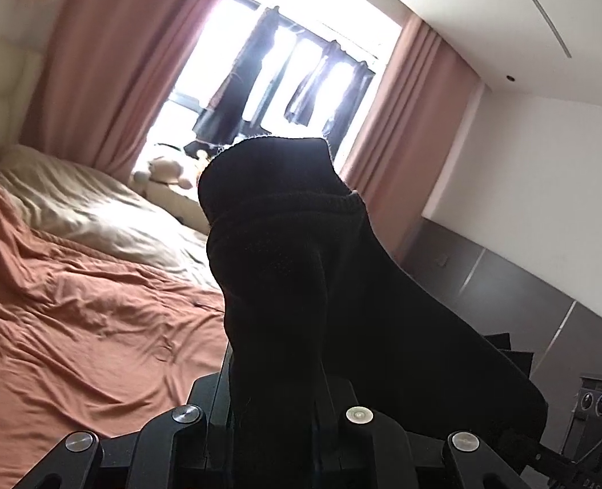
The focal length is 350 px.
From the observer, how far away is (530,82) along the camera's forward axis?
5.890ft

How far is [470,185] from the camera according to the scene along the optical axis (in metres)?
2.234

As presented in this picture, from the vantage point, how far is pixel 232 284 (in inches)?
3.60

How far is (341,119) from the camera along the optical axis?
8.056 feet

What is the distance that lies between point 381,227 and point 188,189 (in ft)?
4.132

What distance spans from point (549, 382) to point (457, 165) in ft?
5.401

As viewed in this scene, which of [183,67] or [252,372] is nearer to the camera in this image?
[252,372]

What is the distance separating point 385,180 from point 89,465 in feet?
7.507

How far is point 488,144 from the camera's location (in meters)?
2.197

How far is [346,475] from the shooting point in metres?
0.065

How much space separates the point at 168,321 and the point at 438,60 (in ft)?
7.683

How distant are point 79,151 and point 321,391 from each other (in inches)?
71.28

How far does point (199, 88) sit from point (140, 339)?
1.766 metres

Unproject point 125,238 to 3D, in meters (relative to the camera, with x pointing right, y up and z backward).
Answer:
(-0.669, 0.026, -1.232)

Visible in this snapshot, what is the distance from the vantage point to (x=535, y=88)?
1.812 meters

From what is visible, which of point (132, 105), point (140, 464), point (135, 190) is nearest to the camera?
point (140, 464)

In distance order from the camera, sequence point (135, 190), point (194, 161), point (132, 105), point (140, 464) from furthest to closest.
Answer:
point (194, 161)
point (135, 190)
point (132, 105)
point (140, 464)

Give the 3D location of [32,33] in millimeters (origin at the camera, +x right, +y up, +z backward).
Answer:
(-1210, 1005, -1055)

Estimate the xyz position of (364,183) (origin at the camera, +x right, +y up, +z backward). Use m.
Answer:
(0.397, 0.378, -2.160)

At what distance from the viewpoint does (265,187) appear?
0.315ft

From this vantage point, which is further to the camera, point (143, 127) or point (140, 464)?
point (143, 127)

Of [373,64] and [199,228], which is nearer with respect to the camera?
[199,228]

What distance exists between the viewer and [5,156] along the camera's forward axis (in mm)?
1098
